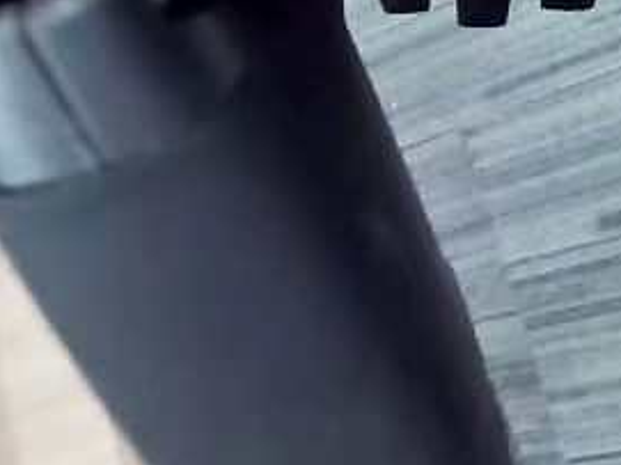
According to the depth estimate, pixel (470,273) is 26 inches from the camera.
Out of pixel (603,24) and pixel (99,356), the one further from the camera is pixel (603,24).
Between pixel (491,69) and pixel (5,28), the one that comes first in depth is pixel (5,28).
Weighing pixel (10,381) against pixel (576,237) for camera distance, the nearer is pixel (576,237).
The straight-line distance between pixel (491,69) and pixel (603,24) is 4 inches.
